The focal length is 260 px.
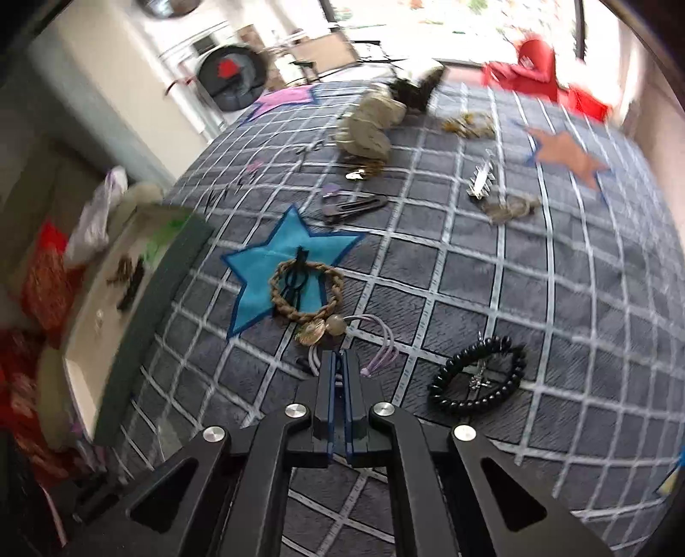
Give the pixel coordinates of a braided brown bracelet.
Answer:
(306, 291)

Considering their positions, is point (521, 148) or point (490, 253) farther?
point (521, 148)

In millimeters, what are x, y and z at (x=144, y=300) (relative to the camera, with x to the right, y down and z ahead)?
(-183, 7, 205)

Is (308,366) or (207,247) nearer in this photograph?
(308,366)

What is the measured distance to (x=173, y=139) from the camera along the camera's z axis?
0.845 metres

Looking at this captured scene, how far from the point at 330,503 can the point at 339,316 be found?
12.3 cm

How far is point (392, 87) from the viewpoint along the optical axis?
0.754 ft

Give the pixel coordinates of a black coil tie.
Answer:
(477,377)

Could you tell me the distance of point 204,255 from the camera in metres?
0.248

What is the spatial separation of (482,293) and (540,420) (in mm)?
93

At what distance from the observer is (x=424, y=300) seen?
16.5 centimetres

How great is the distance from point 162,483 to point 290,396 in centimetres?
12.2

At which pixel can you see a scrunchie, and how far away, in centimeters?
(370,124), 21.1 centimeters

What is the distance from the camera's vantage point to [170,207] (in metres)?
0.264

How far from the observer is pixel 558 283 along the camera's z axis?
0.138 meters

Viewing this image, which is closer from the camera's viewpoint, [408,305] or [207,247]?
[408,305]

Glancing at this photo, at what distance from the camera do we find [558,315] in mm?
130

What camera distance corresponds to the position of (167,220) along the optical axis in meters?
0.284

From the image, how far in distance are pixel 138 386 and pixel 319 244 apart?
0.761 ft

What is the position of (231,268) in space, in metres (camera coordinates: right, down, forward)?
(-0.094, -0.023, 0.228)
